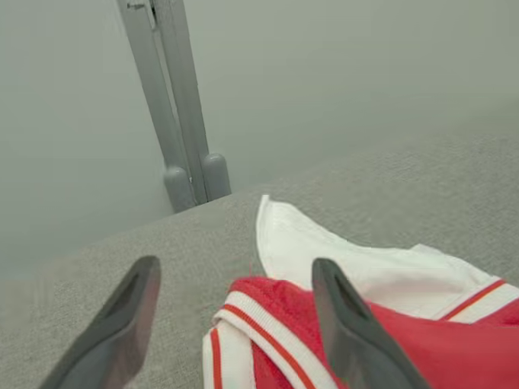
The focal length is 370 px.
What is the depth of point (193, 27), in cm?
48.0
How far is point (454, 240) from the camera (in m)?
0.243
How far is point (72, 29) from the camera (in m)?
0.431
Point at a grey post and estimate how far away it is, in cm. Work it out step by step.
Pixel: (176, 102)
Edges: (146, 99), (197, 85)
Apparent span = √((197 - 146)² + (99 - 85)²) = 53 px
True span ≈ 7.6 cm
Depth = focal length × true span / apparent span = 370 × 7.6 / 53 = 53.1 cm
